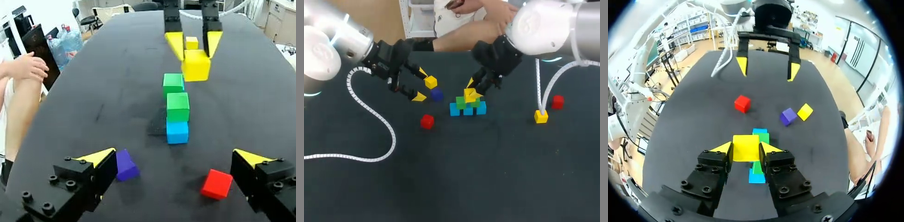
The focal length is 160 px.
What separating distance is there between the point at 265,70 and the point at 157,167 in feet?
1.144

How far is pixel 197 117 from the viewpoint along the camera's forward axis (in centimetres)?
26.4

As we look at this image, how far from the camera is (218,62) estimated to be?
1.155 ft

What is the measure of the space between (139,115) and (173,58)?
18.8cm

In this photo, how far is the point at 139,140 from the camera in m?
0.252

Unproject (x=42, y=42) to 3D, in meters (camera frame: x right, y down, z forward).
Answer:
(-1.246, -0.714, 1.406)

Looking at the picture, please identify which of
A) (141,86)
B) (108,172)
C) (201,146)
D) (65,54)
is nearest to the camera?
(108,172)

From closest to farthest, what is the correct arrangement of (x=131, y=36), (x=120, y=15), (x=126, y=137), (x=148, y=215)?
(x=148, y=215)
(x=126, y=137)
(x=131, y=36)
(x=120, y=15)

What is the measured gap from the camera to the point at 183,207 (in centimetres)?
17.8

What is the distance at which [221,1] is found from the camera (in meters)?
2.032

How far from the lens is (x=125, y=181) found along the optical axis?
0.213 meters

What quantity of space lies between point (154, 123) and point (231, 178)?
152mm

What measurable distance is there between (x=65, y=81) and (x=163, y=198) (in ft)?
1.195

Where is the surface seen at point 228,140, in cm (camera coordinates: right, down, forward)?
(12.6, 4.9, 22.6)

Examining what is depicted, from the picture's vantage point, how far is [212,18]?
0.166 m

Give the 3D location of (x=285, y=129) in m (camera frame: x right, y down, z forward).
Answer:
(0.247, 0.043, 0.209)

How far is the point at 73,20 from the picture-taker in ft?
6.138

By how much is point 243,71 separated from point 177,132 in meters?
0.247

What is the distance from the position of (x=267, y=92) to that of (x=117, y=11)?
152.3 cm

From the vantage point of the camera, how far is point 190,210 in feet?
0.570

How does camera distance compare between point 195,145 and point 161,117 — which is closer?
point 195,145

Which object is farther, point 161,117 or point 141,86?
point 141,86

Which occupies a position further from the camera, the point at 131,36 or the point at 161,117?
the point at 131,36
